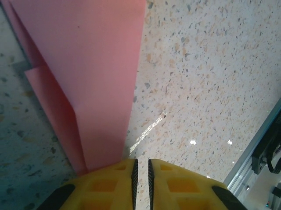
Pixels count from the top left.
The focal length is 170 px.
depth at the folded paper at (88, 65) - 6.1 cm
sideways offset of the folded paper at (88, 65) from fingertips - 2.0 cm left
